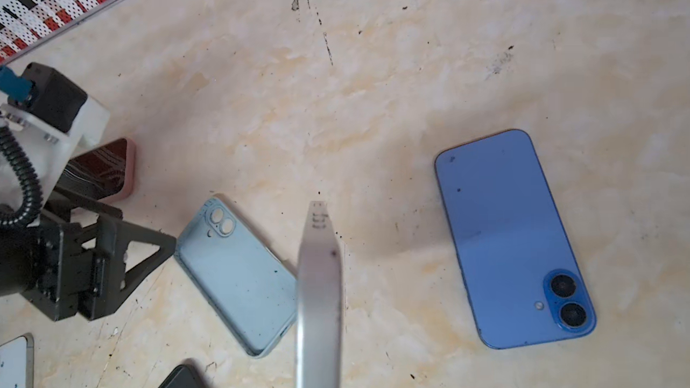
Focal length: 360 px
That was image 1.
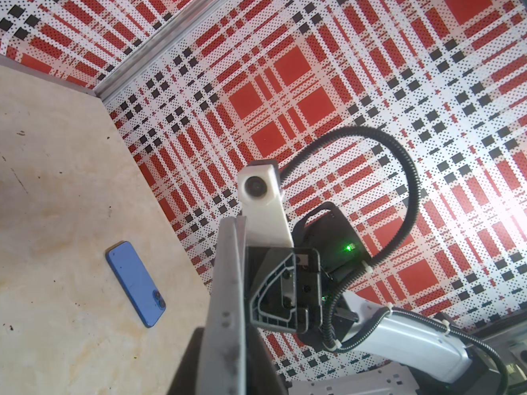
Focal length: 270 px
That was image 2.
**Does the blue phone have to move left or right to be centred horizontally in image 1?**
left

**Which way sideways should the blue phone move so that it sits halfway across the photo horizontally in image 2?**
right

